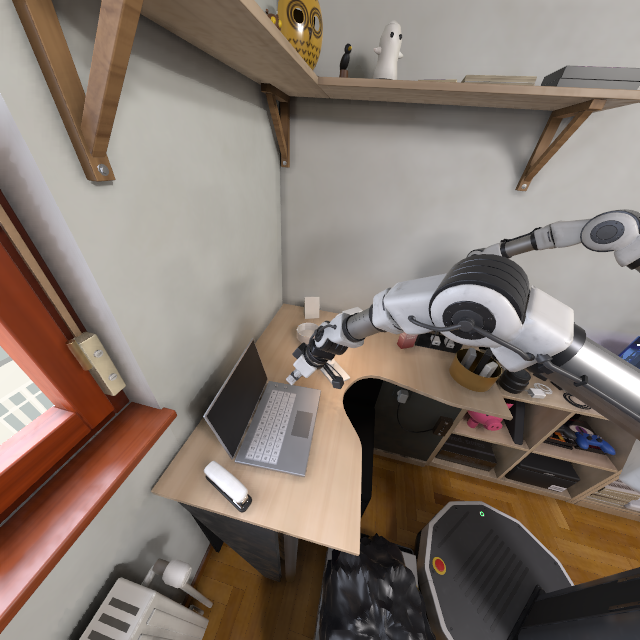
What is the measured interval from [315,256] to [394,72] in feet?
2.30

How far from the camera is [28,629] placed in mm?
405

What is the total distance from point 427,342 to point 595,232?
70.0 centimetres

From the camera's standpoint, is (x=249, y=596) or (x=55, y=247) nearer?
(x=55, y=247)

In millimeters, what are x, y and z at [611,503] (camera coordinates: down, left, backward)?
(967, -1537, -1261)

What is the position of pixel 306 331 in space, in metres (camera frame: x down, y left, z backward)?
(0.057, 0.066, -1.176)

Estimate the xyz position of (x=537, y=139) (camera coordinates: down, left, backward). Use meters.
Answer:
(-0.615, -0.742, -0.816)

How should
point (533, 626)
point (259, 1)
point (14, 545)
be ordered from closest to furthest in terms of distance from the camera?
point (14, 545) → point (259, 1) → point (533, 626)

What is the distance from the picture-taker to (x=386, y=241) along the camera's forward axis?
1.10 m

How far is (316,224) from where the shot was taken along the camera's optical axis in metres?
1.13

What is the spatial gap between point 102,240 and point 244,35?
0.45 metres

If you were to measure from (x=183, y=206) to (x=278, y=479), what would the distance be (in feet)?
2.42

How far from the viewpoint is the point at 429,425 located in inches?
48.43

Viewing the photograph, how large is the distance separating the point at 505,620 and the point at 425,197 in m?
1.53

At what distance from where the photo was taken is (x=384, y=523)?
47.05 inches

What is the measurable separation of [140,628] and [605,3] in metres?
1.85

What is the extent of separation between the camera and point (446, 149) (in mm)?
882

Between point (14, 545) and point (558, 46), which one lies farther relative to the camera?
point (558, 46)

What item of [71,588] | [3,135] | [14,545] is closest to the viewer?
[3,135]

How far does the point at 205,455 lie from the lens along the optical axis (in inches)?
27.27

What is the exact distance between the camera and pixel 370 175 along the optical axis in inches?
38.54

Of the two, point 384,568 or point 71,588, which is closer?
point 71,588

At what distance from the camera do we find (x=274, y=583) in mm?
1003
